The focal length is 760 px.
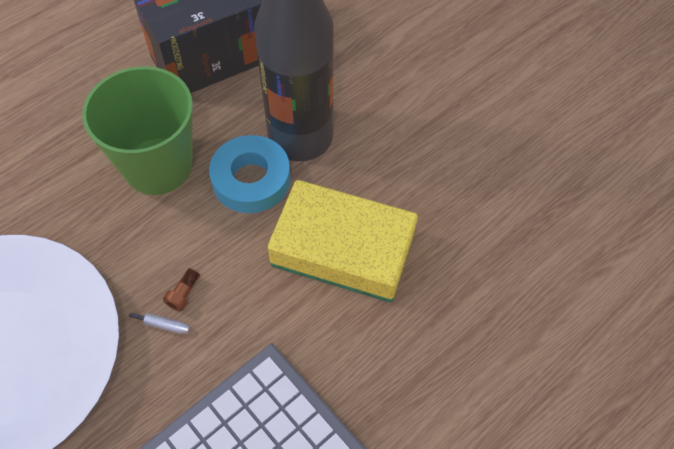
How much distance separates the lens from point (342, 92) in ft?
2.352

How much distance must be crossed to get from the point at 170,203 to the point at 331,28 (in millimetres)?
209

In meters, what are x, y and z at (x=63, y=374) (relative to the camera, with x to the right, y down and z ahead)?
(-0.208, 0.114, 0.576)

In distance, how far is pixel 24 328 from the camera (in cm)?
59.4

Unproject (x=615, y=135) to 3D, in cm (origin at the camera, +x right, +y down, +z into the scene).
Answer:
(25.5, -8.1, 69.4)

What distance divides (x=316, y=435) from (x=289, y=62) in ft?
0.896

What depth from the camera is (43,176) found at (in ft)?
2.194

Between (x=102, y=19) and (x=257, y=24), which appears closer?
(x=257, y=24)

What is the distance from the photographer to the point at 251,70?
73.0 cm

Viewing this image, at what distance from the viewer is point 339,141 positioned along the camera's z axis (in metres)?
0.689

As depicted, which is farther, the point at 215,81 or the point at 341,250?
the point at 215,81

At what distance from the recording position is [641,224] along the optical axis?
648 mm

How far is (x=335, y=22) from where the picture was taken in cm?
76.1

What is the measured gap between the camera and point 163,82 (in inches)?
24.81

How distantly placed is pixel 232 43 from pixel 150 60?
0.319 ft

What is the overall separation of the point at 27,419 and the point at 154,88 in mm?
280

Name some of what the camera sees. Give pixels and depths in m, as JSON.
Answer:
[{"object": "cup", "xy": [142, 123], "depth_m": 0.667}, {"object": "sponge", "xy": [342, 240], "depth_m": 0.600}]

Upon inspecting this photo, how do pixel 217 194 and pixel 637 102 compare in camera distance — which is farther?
pixel 637 102
